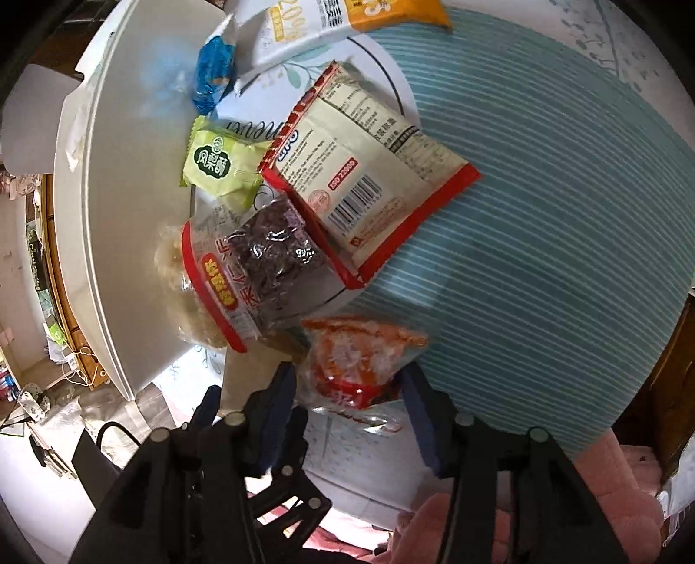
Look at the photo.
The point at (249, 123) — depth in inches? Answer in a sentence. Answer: I'd say 4.4 inches.
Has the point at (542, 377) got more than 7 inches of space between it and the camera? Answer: No.
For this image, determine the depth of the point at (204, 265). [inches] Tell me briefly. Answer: Roughly 4.4 inches.
